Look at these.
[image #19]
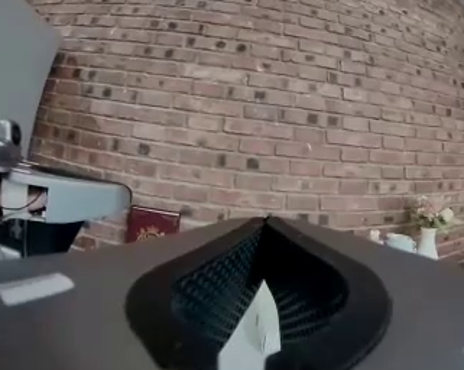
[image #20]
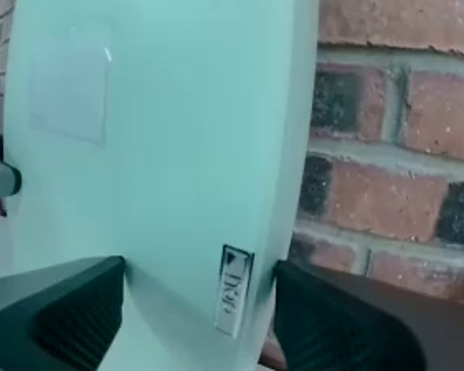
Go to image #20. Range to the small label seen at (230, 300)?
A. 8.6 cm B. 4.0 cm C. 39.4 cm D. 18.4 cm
A.

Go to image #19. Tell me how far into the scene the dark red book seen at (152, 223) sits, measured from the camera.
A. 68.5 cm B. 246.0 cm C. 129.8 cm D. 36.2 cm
A.

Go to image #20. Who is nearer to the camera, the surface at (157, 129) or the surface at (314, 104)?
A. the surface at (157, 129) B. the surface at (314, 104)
A.

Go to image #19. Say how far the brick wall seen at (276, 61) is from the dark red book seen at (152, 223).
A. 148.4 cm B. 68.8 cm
B.

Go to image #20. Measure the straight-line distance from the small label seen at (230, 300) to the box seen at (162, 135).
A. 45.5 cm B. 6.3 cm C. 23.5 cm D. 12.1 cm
B.

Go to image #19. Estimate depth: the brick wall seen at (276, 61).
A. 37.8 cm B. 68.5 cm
B.

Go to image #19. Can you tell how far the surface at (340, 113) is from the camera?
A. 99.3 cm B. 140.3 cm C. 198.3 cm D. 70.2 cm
D.

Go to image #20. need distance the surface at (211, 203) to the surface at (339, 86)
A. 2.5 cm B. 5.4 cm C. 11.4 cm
C.

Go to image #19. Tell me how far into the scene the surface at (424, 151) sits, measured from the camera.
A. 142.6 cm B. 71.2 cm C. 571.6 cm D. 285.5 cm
B.

